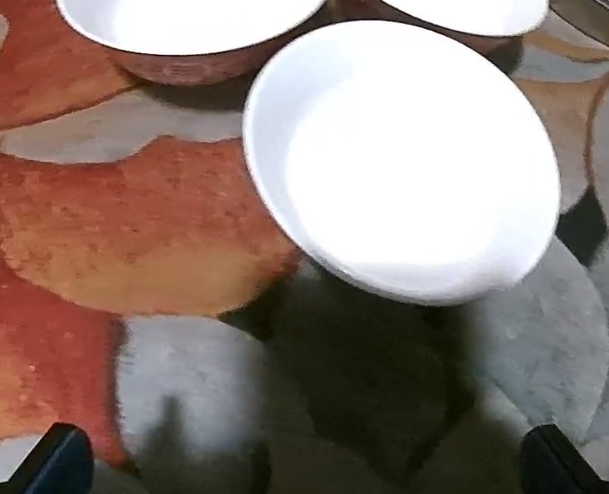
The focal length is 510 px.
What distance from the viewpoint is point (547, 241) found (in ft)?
0.509

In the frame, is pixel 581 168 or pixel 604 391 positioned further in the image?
pixel 581 168

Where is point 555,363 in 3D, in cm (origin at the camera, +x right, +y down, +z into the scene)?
(10.5, 4.7, 19.2)

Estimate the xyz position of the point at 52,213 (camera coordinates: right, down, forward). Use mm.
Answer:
(-102, -15, 191)

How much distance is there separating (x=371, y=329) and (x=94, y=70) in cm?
17.3

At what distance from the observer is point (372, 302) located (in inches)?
7.57

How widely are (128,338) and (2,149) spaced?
108 mm

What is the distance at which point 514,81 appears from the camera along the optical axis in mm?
249

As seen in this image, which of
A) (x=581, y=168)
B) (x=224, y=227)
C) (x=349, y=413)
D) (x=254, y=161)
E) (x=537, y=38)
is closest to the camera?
(x=254, y=161)

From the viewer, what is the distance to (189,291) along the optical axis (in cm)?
18.6

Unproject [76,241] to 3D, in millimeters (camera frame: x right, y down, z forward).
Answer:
(-90, -3, 188)

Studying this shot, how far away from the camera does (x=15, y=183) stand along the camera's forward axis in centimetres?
19.4

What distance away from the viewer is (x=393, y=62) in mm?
188

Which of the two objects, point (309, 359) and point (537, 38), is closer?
point (309, 359)

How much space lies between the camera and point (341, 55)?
18.3cm

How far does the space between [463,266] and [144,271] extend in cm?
11.7

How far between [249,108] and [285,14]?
0.211 feet

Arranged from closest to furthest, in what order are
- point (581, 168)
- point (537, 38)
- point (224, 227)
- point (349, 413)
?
1. point (349, 413)
2. point (224, 227)
3. point (581, 168)
4. point (537, 38)

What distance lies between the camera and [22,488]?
0.250ft

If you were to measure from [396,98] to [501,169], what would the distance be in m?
0.050

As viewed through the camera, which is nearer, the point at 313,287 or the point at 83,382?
the point at 83,382

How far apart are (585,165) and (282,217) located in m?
0.177

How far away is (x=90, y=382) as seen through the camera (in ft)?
0.553
